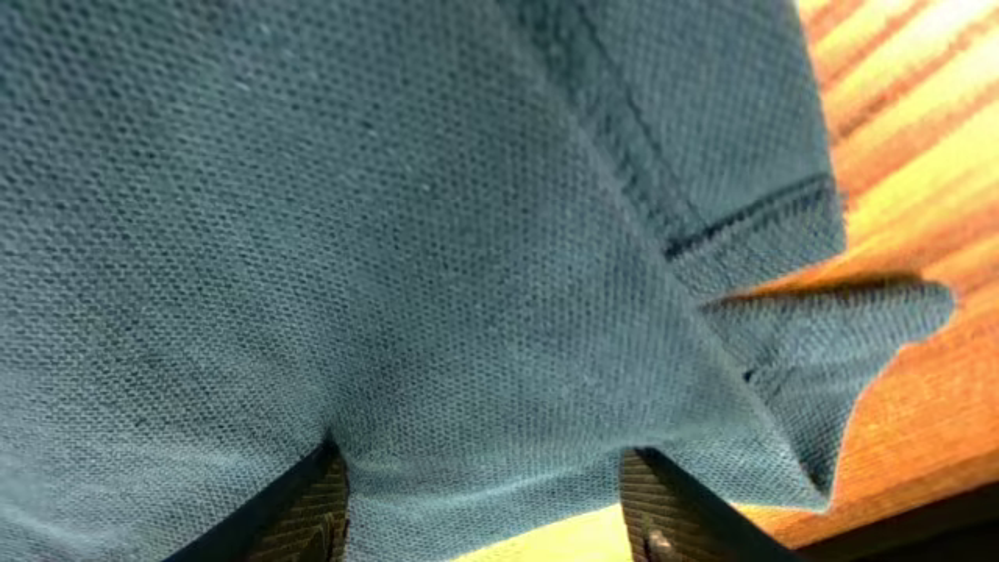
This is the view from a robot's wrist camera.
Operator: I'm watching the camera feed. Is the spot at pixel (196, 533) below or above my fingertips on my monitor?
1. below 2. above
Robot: 1
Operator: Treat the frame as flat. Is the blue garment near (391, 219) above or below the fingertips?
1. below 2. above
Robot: 2
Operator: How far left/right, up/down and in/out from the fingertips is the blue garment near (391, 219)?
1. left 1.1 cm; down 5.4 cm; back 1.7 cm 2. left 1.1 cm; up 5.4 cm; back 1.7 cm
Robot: 2
